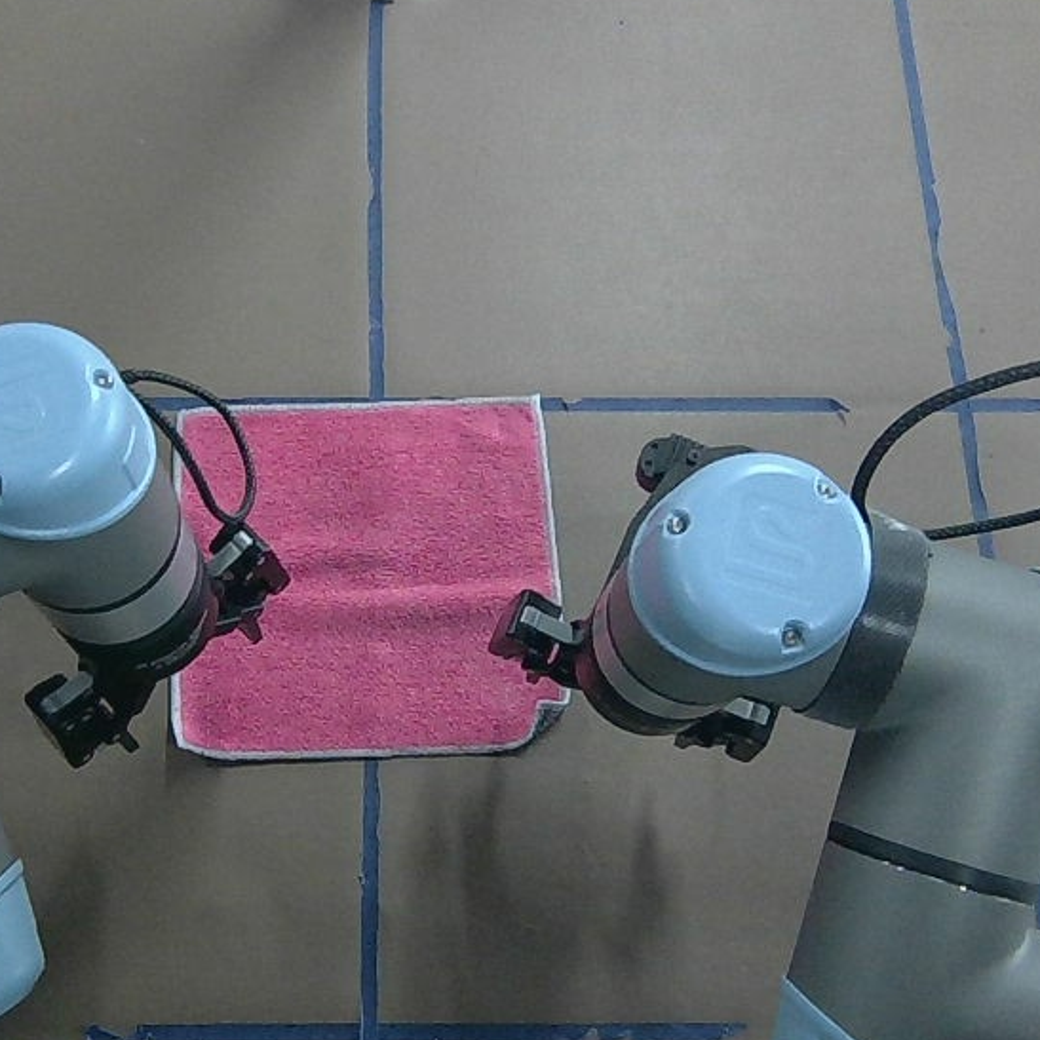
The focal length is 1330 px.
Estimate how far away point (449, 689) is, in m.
0.824
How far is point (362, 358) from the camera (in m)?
0.910
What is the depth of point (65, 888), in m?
0.786
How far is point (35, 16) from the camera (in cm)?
101.9
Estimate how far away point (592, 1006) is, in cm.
76.2
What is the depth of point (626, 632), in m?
0.537
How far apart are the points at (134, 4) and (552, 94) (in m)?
0.329
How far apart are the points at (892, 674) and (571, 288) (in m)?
0.517
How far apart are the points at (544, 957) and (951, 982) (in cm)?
33.6
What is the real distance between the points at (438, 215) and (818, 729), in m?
0.439
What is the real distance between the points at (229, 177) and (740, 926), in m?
0.619
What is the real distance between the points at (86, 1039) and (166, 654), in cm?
27.4
